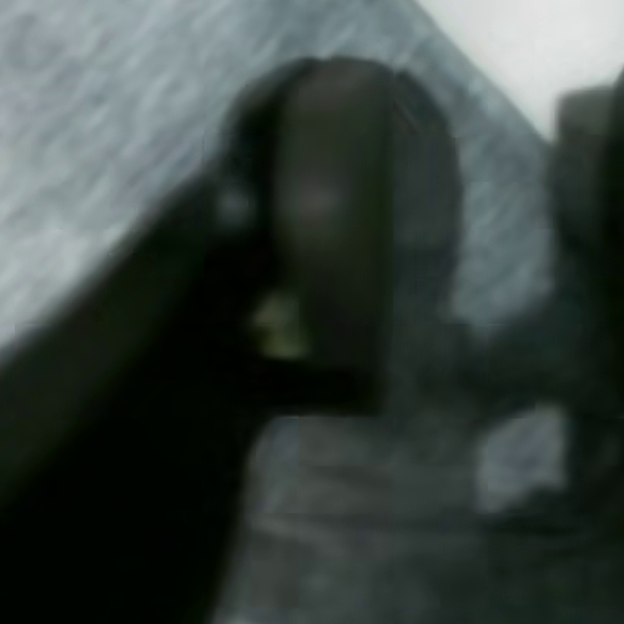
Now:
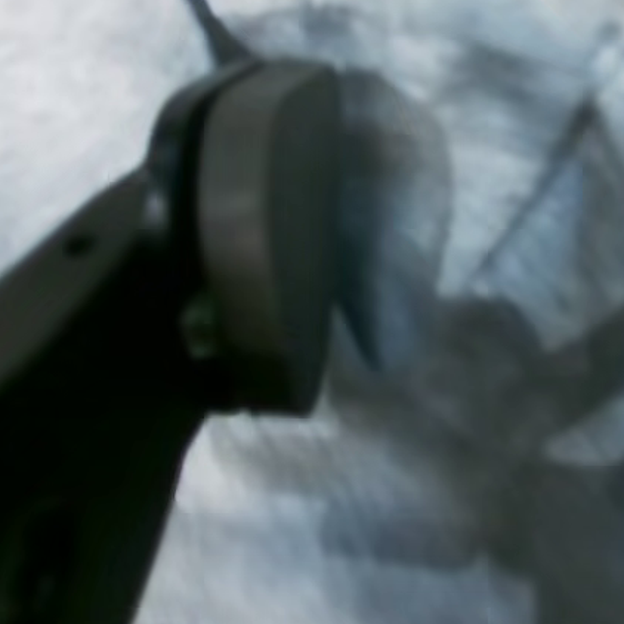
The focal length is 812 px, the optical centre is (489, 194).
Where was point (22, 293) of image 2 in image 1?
on the gripper
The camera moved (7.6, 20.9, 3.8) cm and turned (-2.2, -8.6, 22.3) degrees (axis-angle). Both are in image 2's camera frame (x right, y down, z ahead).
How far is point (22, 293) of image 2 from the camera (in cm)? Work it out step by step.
Same point in image 1: it moves with the camera, so can't triangulate
Depth by eye ≈ 7.4 cm
